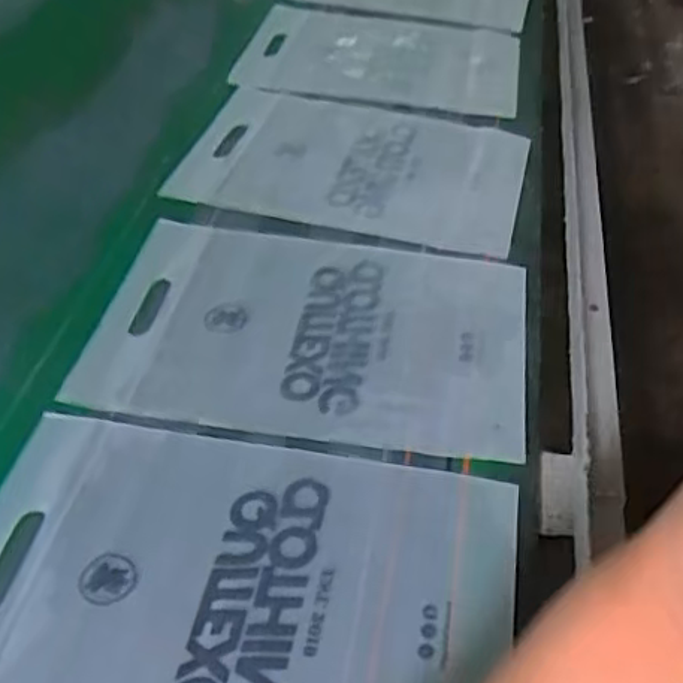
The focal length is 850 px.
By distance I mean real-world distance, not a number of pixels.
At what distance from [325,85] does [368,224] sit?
0.935 feet

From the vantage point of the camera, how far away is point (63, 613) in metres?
0.56

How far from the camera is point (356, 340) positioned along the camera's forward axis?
29.05 inches

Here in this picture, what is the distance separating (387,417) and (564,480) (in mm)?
147

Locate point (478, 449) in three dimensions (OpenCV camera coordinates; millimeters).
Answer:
(108, 84, 659)

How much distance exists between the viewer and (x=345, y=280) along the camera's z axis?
79.5 centimetres

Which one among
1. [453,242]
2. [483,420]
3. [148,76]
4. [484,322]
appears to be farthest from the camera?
[148,76]

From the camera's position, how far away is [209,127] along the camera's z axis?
3.164ft

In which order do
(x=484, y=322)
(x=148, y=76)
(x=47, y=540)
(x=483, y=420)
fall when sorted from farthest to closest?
(x=148, y=76), (x=484, y=322), (x=483, y=420), (x=47, y=540)

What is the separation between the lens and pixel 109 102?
99.2 cm

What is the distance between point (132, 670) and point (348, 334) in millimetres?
321

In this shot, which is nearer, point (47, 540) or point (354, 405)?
point (47, 540)

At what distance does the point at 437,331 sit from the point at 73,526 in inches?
13.10

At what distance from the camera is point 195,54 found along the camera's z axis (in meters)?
1.07

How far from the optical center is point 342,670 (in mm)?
539

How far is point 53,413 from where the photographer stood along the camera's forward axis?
67.3 centimetres

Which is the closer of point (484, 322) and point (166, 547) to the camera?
point (166, 547)

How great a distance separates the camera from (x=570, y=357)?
754 mm

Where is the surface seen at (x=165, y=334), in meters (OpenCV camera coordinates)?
(-0.149, -0.007, 0.737)

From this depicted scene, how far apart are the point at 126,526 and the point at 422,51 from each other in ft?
2.58

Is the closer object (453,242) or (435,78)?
(453,242)

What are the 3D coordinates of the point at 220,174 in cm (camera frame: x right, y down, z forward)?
(-12.6, -17.7, 90.2)

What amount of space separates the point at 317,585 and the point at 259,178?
467mm
